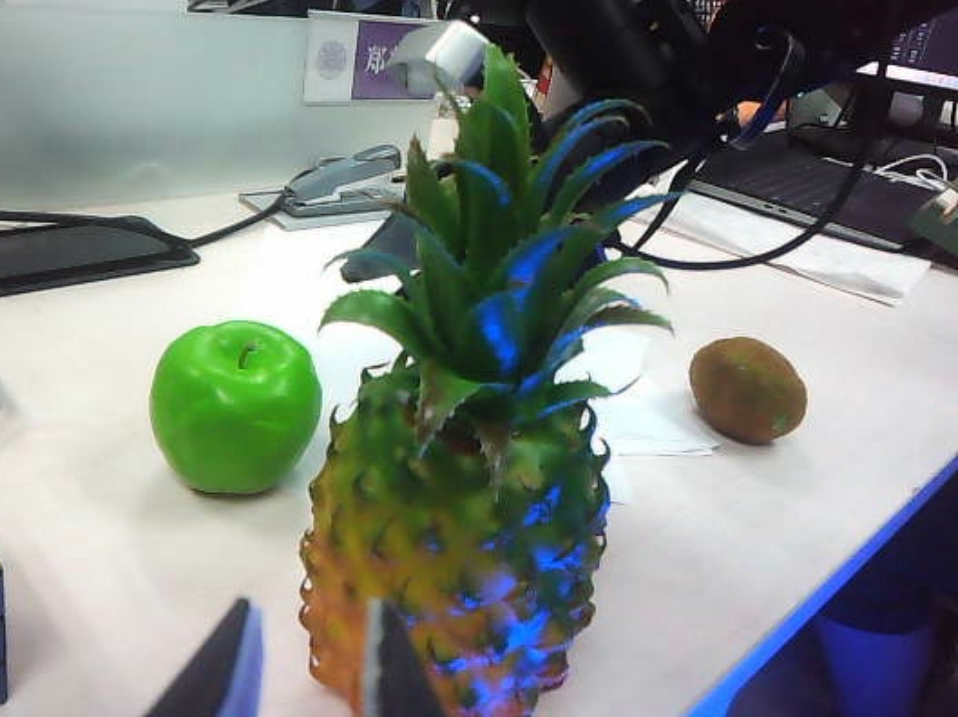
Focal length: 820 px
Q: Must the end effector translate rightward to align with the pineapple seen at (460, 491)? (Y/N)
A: Y
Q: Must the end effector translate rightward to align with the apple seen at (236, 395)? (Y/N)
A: N
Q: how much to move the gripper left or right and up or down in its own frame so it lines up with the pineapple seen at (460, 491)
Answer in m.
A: right: 0.027, down: 0.089
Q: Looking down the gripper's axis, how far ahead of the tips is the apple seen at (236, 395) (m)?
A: 0.225
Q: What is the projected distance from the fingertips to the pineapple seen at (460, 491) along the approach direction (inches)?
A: 4.5
